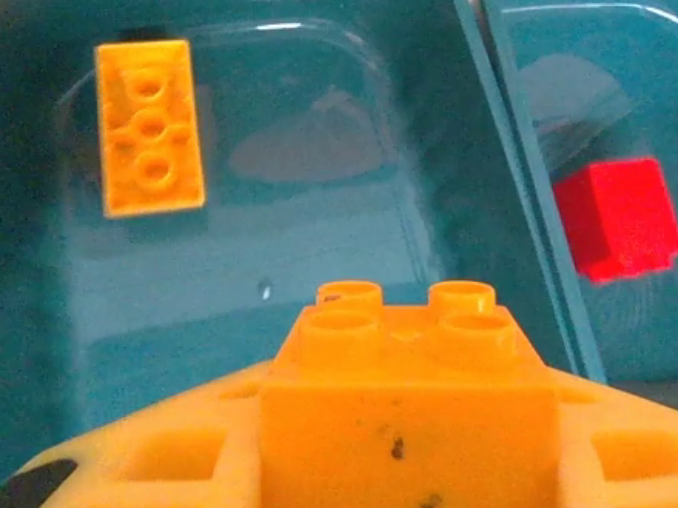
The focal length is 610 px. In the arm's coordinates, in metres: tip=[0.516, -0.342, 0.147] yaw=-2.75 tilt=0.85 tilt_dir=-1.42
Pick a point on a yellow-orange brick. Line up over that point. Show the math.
Yellow-orange brick: pixel (407, 402)
Going straight down, the gripper lands at: (399, 396)
Error right in the picture ≈ -0.011 m
Error up in the picture ≈ -0.001 m
Picture right, in the arm's axes = (cos(yaw), sin(yaw)) = (cos(-2.75), sin(-2.75)) = (-0.924, -0.382)
Picture up, in the arm's axes = (-sin(yaw), cos(yaw)) = (0.382, -0.924)
Move = error right × picture right + error up × picture up = -0.011 × (-0.924, -0.382) + (-0.001) × (0.382, -0.924) = (0.010, 0.005) m
Target = tip + move = (0.516, -0.342) + (0.010, 0.005) = (0.526, -0.337) m
Distance to move = √(0.010² + 0.005²) = 0.011 m
Lined up already (within 0.02 m)? 0.011 < 0.02, so yes
